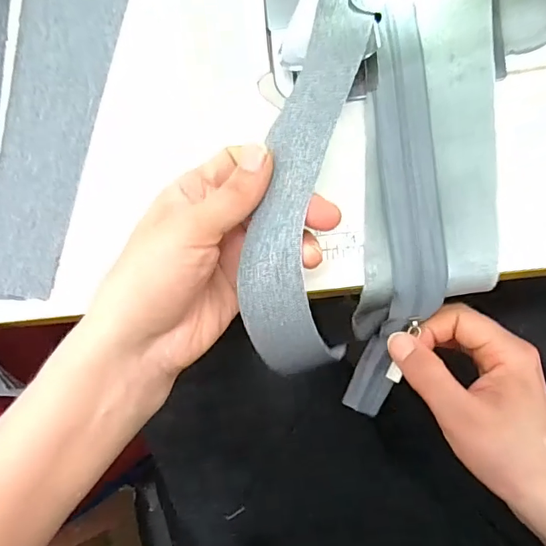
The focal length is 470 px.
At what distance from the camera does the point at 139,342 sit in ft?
0.700

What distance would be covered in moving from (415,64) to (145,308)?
0.216m

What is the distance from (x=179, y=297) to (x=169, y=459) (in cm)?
30.1

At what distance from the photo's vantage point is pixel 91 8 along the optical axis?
333 mm

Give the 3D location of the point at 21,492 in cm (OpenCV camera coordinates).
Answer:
(-11.6, 10.2, 21.4)

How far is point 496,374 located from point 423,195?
112 millimetres

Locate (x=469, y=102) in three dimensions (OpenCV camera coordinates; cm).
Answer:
(11.8, -10.1, 28.1)

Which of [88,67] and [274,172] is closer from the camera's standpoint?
[274,172]

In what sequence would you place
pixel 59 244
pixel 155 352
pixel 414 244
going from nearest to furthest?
pixel 155 352 < pixel 414 244 < pixel 59 244

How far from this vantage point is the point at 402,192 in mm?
277

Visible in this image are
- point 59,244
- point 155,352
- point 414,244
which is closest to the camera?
point 155,352

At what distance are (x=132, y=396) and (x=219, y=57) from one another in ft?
0.842

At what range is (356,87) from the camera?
29.9 centimetres

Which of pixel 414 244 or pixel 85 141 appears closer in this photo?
pixel 414 244

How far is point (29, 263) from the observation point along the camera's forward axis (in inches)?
12.19

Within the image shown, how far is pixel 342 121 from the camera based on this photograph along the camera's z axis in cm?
30.0

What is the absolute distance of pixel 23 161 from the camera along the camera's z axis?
319 mm

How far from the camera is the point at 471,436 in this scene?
0.829 ft

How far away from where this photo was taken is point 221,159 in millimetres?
261

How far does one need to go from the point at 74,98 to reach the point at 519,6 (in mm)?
288

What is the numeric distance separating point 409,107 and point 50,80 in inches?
9.34

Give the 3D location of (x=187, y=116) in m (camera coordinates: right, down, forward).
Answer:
(-0.063, -0.116, 0.360)
